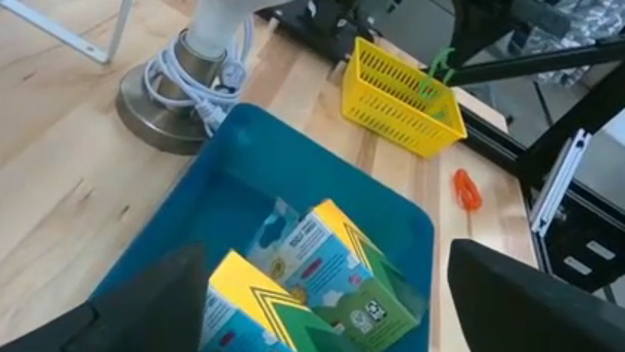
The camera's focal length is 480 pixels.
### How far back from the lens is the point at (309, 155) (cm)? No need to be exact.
40

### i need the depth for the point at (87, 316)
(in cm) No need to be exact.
7

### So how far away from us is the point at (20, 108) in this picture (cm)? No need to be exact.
35

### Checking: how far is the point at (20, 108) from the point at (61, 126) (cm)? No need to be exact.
3

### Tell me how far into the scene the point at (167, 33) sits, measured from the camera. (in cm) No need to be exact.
52

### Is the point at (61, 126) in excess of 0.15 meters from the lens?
yep

